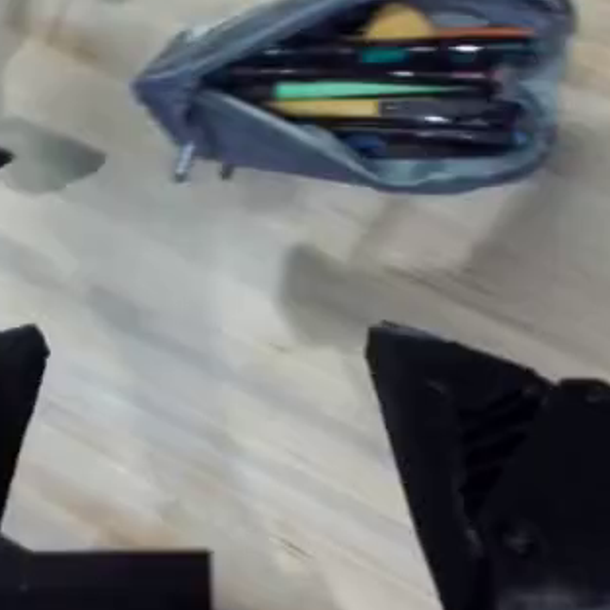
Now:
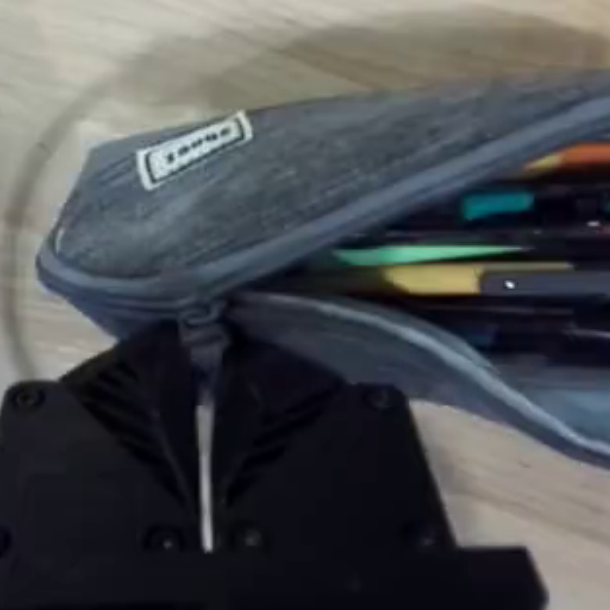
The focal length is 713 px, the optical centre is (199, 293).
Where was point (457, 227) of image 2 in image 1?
[365, 71]
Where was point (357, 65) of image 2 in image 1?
out of view
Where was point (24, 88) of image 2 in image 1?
[145, 4]
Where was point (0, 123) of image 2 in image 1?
[131, 24]
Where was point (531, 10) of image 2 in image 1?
out of view
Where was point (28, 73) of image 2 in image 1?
out of view
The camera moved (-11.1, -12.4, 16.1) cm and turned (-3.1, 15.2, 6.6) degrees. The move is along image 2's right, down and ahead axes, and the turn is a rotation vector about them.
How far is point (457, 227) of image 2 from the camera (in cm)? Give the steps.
Same point in image 1: (365, 71)
Lens distortion: small
Corrected for the turn = (365, 71) rotated by (3.1, -15.2, -6.6) degrees = (146, 26)
Parallax in x = 146 - 457 = -311 px
Pixels from centre = 146 - 199 = -53 px
Depth = (focal length × move right - pixels from centre × move ahead) / parallax = (713 × (-11.1) - (-53) × 16.1) / (-311) = (-7914.3 - (-853.3)) / (-311) = -7061 / (-311) = 22.7 cm
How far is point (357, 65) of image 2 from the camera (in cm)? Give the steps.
Same point in image 1: out of view, so can't triangulate
Depth ≈ 25.4 cm
